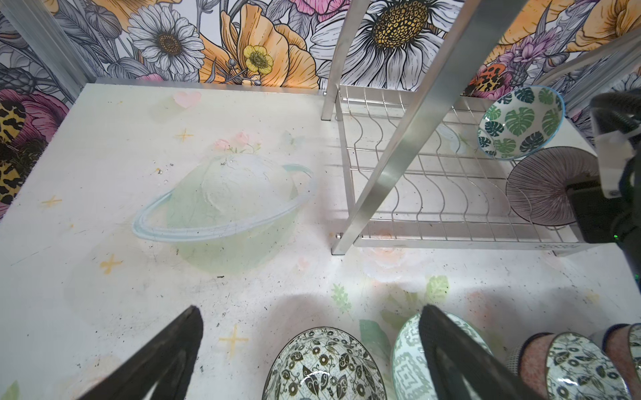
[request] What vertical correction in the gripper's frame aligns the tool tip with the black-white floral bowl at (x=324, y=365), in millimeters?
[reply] 192 millimeters down
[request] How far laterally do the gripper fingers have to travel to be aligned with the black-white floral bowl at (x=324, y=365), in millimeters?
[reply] 15 millimeters to the right
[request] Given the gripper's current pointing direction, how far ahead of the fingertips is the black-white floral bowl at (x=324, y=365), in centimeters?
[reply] About 8.5 centimeters
